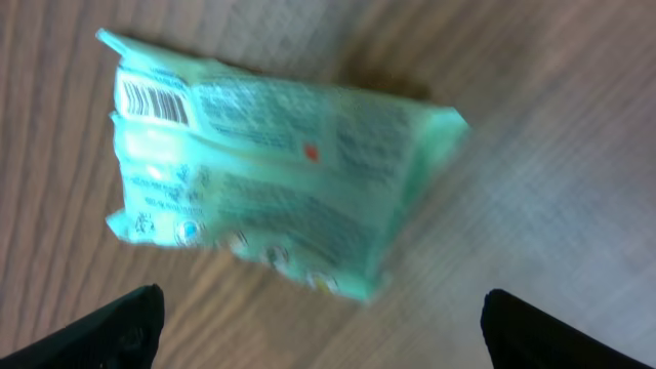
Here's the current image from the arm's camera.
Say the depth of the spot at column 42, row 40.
12.7cm.
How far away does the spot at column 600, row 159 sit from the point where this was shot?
12.6cm.
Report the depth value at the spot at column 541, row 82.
11.8cm.
